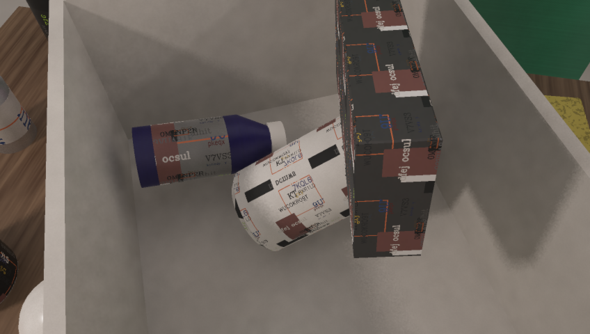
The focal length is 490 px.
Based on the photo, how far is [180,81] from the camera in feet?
1.52

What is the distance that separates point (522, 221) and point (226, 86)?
0.29m

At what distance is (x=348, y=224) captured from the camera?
1.459ft

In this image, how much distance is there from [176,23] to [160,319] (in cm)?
24.4

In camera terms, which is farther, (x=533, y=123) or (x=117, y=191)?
(x=117, y=191)

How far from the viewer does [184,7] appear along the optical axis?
0.40m

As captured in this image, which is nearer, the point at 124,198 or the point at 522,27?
the point at 124,198

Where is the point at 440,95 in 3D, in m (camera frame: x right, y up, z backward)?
(0.124, 0.061, -0.418)

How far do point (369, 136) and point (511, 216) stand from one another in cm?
19.7

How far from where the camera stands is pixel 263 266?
1.386 ft

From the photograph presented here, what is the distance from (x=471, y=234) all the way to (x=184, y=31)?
301 millimetres

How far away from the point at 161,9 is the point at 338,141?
0.18 meters

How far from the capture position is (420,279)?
413 mm

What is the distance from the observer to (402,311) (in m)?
0.40

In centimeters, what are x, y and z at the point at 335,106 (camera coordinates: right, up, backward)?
(4.4, 6.5, -52.8)

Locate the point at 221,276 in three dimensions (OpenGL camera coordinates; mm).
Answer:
(-62, -93, -418)

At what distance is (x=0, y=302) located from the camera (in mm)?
405

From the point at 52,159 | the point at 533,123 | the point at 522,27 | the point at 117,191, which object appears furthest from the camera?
the point at 522,27

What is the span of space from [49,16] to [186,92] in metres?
0.14

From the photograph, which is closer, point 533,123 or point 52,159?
point 52,159

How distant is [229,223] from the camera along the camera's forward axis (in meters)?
0.45

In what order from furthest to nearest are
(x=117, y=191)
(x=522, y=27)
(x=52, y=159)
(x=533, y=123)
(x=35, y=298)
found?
(x=522, y=27) > (x=117, y=191) > (x=35, y=298) > (x=533, y=123) > (x=52, y=159)

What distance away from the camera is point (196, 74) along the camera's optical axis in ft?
1.52
